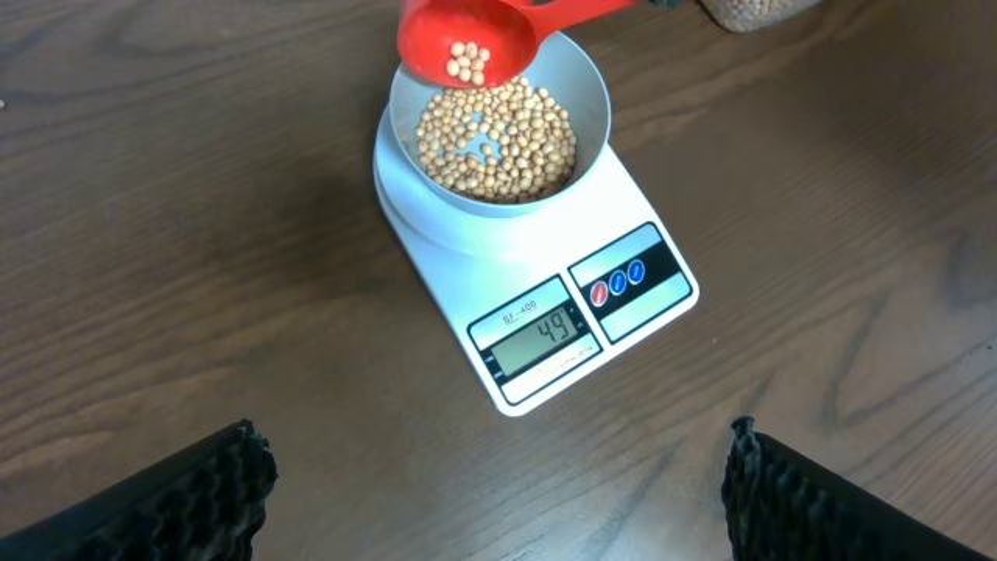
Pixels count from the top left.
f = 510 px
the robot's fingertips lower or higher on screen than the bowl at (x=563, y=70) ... Lower.
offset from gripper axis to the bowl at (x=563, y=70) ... 3.6 cm to the right, 5.2 cm up.
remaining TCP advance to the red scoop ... 19.3 cm.
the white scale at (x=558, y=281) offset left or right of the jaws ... 3.5 cm to the right.
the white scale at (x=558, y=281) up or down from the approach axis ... Down.
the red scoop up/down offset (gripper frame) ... 7.6 cm up.
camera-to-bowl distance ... 30.0 cm.
